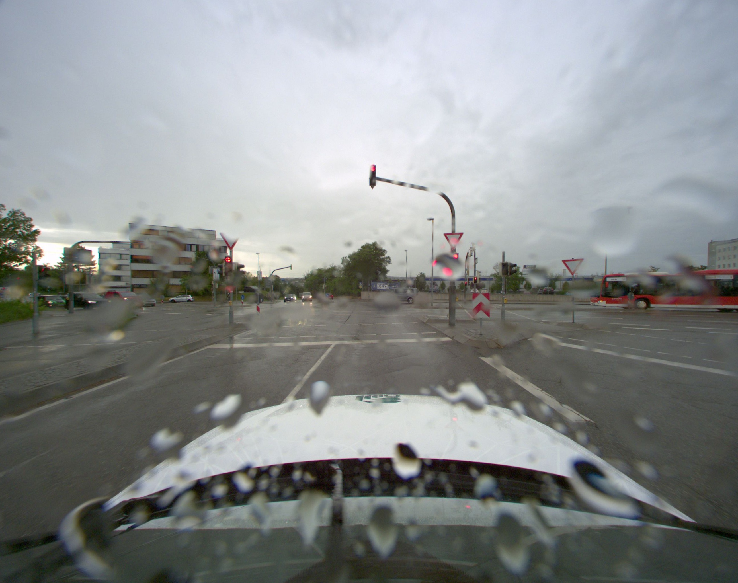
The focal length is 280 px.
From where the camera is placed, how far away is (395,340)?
818 centimetres

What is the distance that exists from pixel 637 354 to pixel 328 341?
8121 millimetres

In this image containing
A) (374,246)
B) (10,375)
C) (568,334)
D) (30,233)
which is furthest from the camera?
(374,246)

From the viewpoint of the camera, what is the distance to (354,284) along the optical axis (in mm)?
62563

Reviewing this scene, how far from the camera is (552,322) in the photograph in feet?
43.6

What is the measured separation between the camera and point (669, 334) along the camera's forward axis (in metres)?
10.4

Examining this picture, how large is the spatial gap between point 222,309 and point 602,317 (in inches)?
1472

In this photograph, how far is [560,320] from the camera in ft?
48.1

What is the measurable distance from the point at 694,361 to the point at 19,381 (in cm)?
1321

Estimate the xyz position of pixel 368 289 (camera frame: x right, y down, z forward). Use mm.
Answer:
(-1158, -91, 54628)

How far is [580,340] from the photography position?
8.49 metres

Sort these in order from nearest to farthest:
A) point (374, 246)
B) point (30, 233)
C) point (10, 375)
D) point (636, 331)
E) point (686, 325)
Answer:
point (10, 375)
point (636, 331)
point (686, 325)
point (30, 233)
point (374, 246)

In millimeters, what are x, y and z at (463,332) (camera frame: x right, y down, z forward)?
(2764, 1286, 8525)

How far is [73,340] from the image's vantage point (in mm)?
9709

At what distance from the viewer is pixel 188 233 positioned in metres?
64.8

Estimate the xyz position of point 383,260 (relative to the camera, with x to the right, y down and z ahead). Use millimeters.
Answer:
(2036, -6200, 59731)

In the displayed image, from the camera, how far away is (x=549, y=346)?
7.54 meters

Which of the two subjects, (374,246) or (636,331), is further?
(374,246)

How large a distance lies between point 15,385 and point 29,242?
43.8 metres

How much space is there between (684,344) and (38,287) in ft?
78.0

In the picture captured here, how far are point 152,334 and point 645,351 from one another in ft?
53.0

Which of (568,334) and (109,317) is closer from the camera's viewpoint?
(568,334)

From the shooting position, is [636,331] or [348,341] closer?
[348,341]
